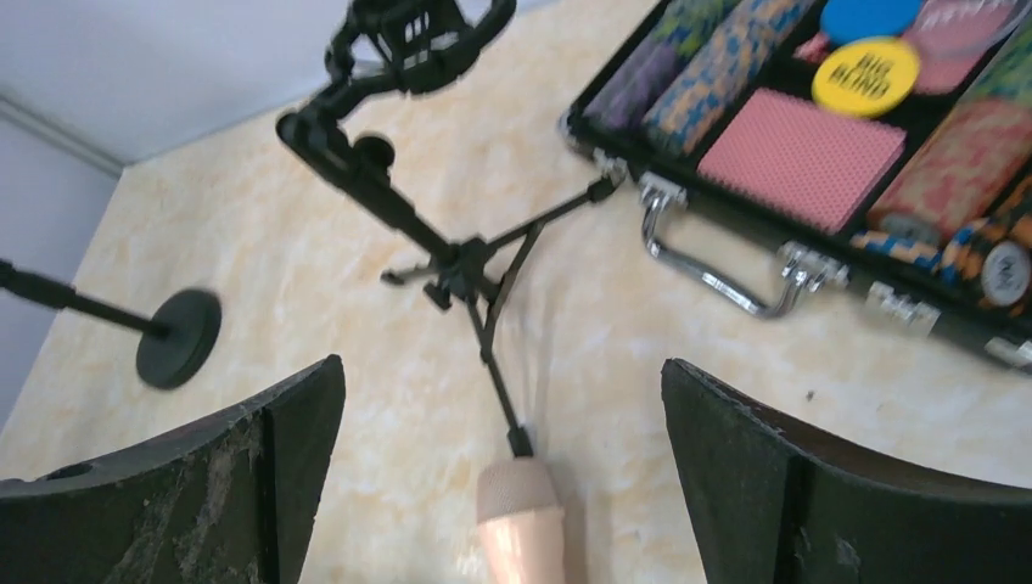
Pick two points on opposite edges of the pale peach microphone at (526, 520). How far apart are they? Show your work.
Actual span ≈ 4.4 cm
Opposite edges: (477, 522), (562, 519)
Span in pixels = sqrt((562 - 477)^2 + (522 - 519)^2) = 85 px
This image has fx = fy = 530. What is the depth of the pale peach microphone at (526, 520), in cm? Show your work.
Distance from the camera = focal length * actual span / span in pixels = 530 * 4.4 / 85 = 27.4 cm
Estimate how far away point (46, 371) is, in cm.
65.3
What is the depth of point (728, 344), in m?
0.30
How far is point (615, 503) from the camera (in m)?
0.29
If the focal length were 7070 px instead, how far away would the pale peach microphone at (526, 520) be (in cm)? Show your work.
Distance from the camera = focal length * actual span / span in pixels = 7070 * 4.4 / 85 = 366.0 cm
